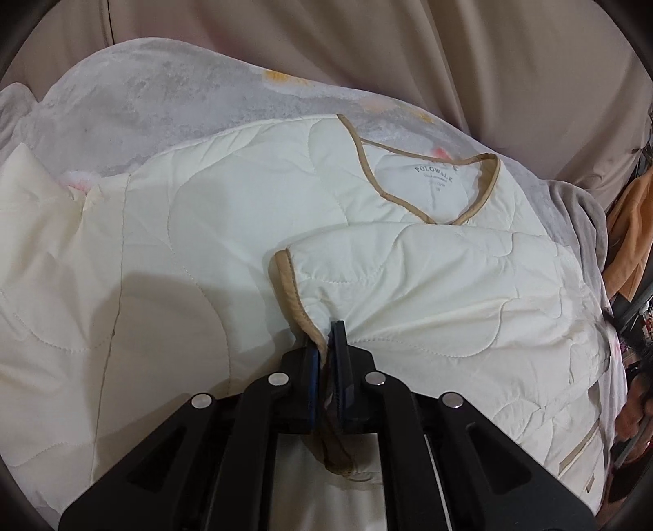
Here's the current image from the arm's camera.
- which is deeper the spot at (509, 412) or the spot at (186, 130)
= spot at (186, 130)
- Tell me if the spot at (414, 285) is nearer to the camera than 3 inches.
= no
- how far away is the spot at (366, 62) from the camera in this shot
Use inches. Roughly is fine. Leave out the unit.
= 12
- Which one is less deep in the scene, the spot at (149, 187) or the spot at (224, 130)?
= spot at (149, 187)
